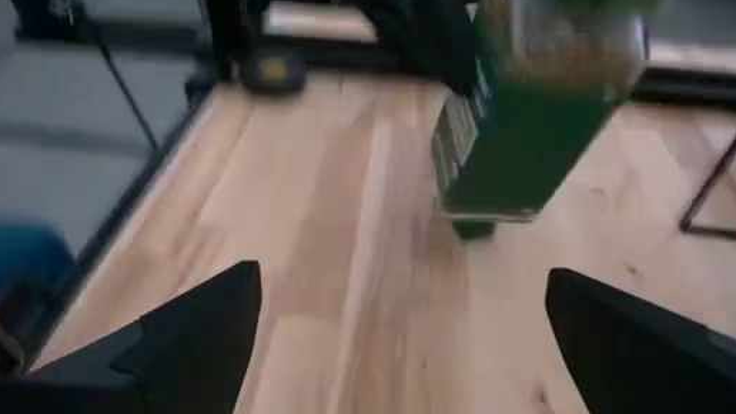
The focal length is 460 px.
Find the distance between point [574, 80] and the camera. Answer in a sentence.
The picture puts point [574, 80] at a depth of 131 millimeters.
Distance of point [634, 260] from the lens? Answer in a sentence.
The depth at point [634, 260] is 368 millimeters.
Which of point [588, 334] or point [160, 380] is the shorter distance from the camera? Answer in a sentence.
When point [588, 334] and point [160, 380] are compared by distance to the camera, the closer is point [160, 380].
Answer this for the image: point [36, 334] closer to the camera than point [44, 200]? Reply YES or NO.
YES
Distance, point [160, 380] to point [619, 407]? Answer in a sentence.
From point [160, 380] to point [619, 407] it is 77 millimeters.
